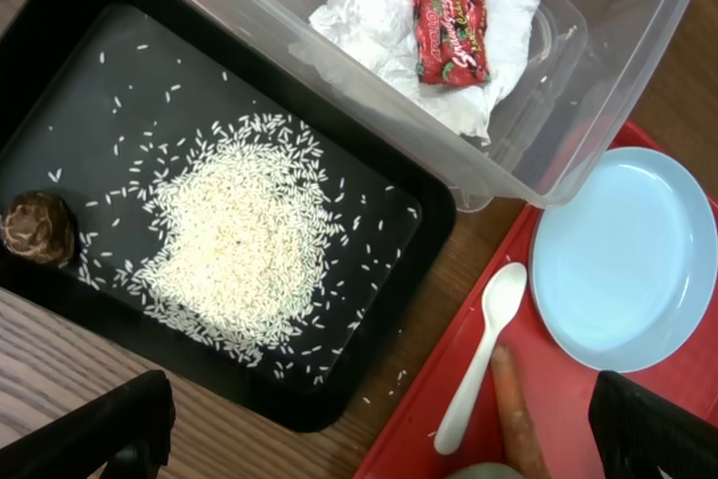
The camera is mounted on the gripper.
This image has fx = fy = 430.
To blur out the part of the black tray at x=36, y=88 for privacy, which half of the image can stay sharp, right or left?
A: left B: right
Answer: B: right
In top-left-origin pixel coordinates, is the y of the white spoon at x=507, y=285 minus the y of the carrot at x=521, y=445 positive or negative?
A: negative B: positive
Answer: A: negative
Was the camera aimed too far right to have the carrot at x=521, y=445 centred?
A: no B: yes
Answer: A: no
